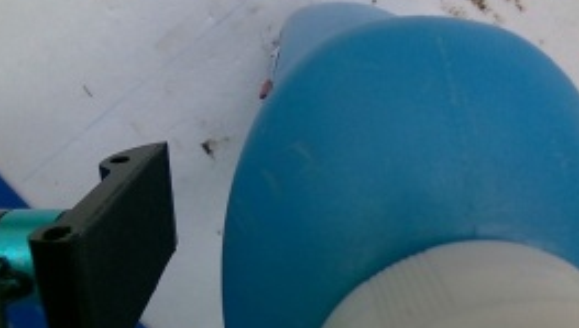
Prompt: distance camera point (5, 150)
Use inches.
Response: 8.7 inches.

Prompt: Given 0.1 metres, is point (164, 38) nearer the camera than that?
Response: Nope.

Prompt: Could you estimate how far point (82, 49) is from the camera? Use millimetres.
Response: 209 millimetres.

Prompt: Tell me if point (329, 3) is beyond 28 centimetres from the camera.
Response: Nope.

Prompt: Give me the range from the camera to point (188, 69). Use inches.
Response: 8.3 inches.

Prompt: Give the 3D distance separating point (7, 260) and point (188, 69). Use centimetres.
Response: 13.8 centimetres.

